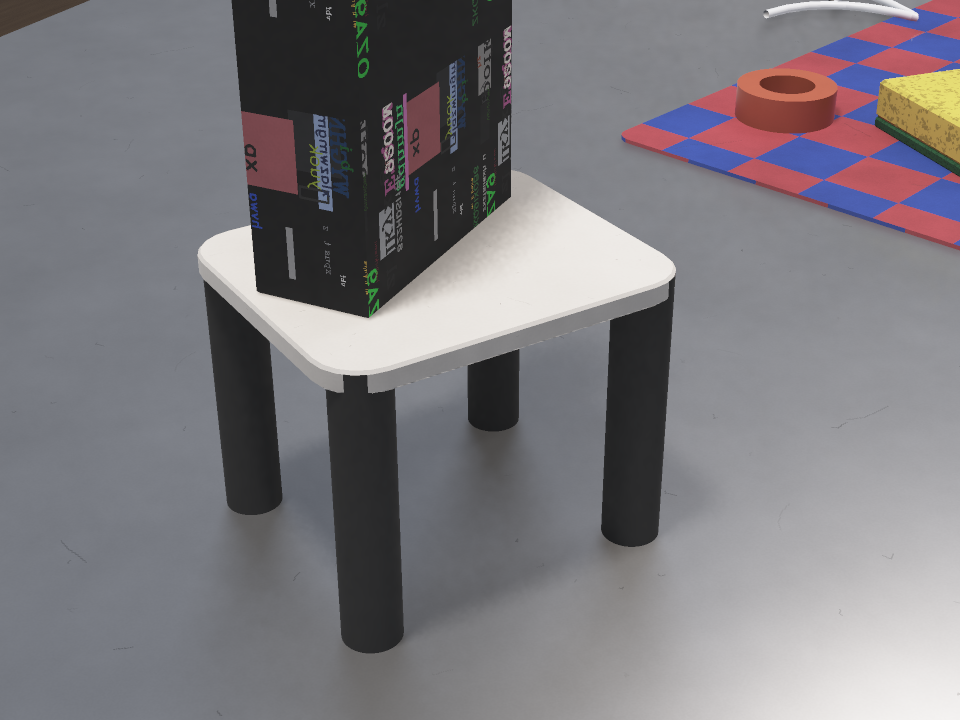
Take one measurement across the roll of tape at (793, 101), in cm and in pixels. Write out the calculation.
Actual span ≈ 5.6 cm
Endpoints: (736, 96), (835, 105)
Apparent span = √((835 − 736)² + (105 − 96)²) = 99 px
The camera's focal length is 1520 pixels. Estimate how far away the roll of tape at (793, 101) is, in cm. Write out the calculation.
Depth = focal length × actual span ÷ apparent span = 1520 × 5.6 ÷ 99 = 86.0 cm
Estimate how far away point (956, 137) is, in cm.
79.9
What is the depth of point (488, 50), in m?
0.49
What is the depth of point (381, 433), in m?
0.44
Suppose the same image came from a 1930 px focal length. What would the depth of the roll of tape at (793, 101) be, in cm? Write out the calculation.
Depth = focal length × actual span ÷ apparent span = 1930 × 5.6 ÷ 99 = 109.2 cm
